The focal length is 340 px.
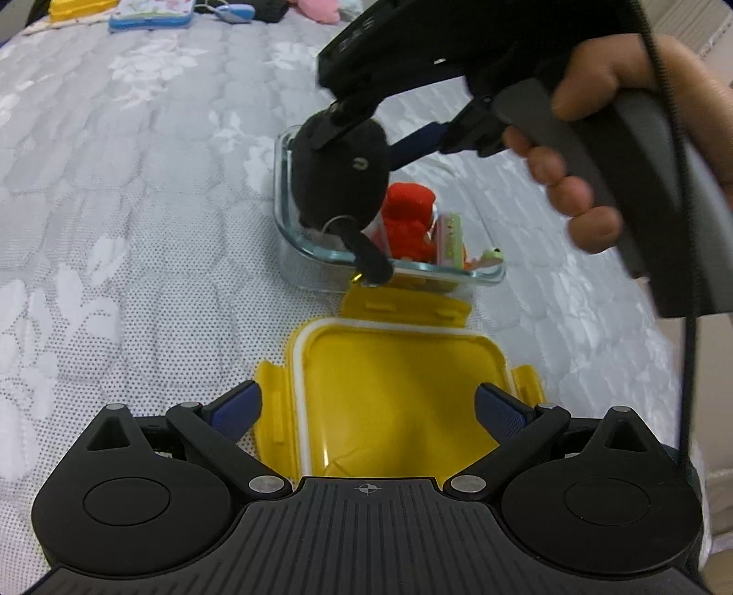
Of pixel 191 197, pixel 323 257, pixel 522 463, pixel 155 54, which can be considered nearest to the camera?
pixel 522 463

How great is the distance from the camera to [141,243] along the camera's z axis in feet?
0.639

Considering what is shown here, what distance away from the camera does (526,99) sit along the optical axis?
10.3 centimetres

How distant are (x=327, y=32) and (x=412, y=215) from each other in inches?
25.63

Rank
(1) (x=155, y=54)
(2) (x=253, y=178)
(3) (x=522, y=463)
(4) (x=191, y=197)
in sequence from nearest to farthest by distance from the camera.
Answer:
(3) (x=522, y=463) → (4) (x=191, y=197) → (2) (x=253, y=178) → (1) (x=155, y=54)

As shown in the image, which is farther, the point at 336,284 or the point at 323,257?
the point at 336,284

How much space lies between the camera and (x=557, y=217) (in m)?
0.556

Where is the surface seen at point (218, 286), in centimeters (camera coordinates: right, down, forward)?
(-9.6, -1.0, 21.0)

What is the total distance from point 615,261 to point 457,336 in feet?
2.013

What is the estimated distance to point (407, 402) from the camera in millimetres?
226

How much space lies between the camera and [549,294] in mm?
397

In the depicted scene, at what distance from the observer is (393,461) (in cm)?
19.7

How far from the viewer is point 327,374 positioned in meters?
0.211

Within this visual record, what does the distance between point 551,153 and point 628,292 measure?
0.695 meters

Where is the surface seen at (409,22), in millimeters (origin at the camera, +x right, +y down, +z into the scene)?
(16, -100, 92)

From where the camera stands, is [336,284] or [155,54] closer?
[336,284]

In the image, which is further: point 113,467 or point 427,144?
point 427,144

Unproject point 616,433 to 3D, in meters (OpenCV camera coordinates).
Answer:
(0.071, 0.037, 0.072)

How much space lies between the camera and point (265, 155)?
0.960 ft

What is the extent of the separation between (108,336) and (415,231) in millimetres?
225

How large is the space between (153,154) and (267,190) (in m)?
0.111

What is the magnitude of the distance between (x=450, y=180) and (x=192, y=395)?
1.284 ft

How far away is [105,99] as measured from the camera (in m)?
0.235
